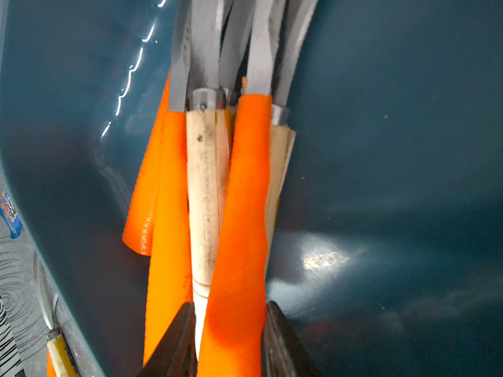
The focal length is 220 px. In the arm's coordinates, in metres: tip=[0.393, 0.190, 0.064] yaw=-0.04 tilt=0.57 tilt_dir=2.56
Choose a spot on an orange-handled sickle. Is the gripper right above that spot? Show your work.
Orange-handled sickle: pixel (229, 358)
Spot straight below the gripper: (231, 313)
Error right in the image ≈ 0.006 m
Error up in the image ≈ -0.006 m
Image right, in the arm's axes = (cos(yaw), sin(yaw)) = (cos(-0.04), sin(-0.04)) = (0.999, -0.040)
Image up, in the arm's axes = (-sin(yaw), cos(yaw)) = (0.040, 0.999)
Move = error right * image right + error up * image up = 0.006 * (0.999, -0.040) + (-0.006) * (0.040, 0.999) = (0.006, -0.006) m
Goal = tip + move = (0.393, 0.190) + (0.006, -0.006) = (0.399, 0.184) m
Length of the move = sqrt(0.006^2 + (-0.006)^2) = 0.008 m
Lined up (within 0.02 m)? 0.008 < 0.02, so yes
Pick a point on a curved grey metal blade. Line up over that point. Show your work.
Curved grey metal blade: pixel (265, 44)
Spot straight below the gripper: (231, 313)
Error right in the image ≈ 0.006 m
Error up in the image ≈ 0.106 m
Image right, in the arm's axes = (cos(yaw), sin(yaw)) = (cos(-0.04), sin(-0.04)) = (0.999, -0.040)
Image up, in the arm's axes = (-sin(yaw), cos(yaw)) = (0.040, 0.999)
Move = error right * image right + error up * image up = 0.006 * (0.999, -0.040) + 0.106 * (0.040, 0.999) = (0.010, 0.106) m
Goal = tip + move = (0.393, 0.190) + (0.010, 0.106) = (0.403, 0.296) m
Length of the move = sqrt(0.010^2 + 0.106^2) = 0.106 m
Lined up before moving (within 0.02 m)? 0.106 >= 0.02, so no
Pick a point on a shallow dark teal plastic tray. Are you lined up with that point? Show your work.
Shallow dark teal plastic tray: pixel (404, 282)
Spot straight below the gripper: (231, 313)
Error right in the image ≈ 0.068 m
Error up in the image ≈ 0.010 m
Image right, in the arm's axes = (cos(yaw), sin(yaw)) = (cos(-0.04), sin(-0.04)) = (0.999, -0.040)
Image up, in the arm's axes = (-sin(yaw), cos(yaw)) = (0.040, 0.999)
Move = error right * image right + error up * image up = 0.068 * (0.999, -0.040) + 0.010 * (0.040, 0.999) = (0.068, 0.007) m
Goal = tip + move = (0.393, 0.190) + (0.068, 0.007) = (0.461, 0.197) m
Length of the move = sqrt(0.068^2 + 0.007^2) = 0.068 m
Lined up (within 0.02 m)? 0.068 >= 0.02, so no
